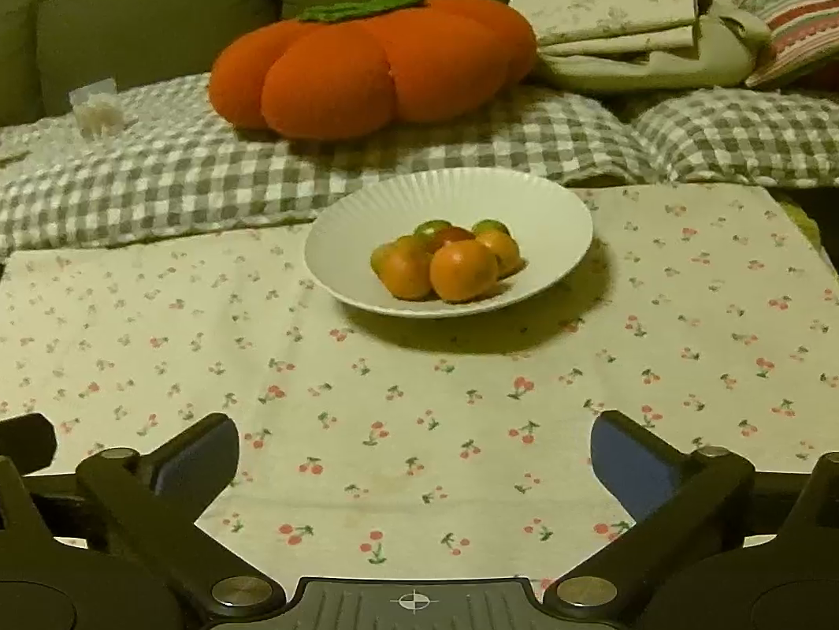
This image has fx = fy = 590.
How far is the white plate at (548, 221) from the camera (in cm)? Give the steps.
Physical span ≈ 20.8 cm
Edges: (305, 259), (592, 227)
Span in pixels = √((592 - 305)² + (259 - 227)²) = 289 px
Distance from the camera = focal length · physical span / span in pixels = 590 · 20.8 / 289 = 42.5 cm
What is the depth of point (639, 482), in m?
0.105
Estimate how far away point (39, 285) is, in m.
0.530
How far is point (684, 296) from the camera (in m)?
0.385
